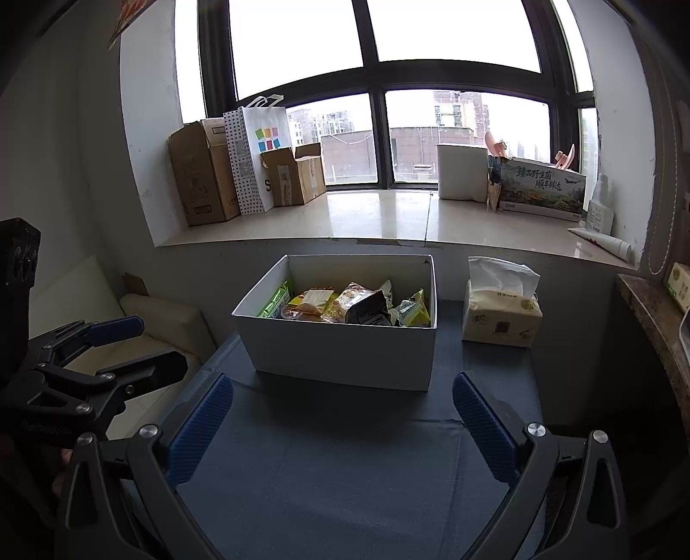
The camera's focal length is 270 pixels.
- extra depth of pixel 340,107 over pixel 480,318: 480 millimetres.
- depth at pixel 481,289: 407 millimetres.
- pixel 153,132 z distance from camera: 664 millimetres.
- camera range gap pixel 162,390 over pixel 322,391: 355 millimetres.
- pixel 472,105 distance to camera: 698 millimetres.
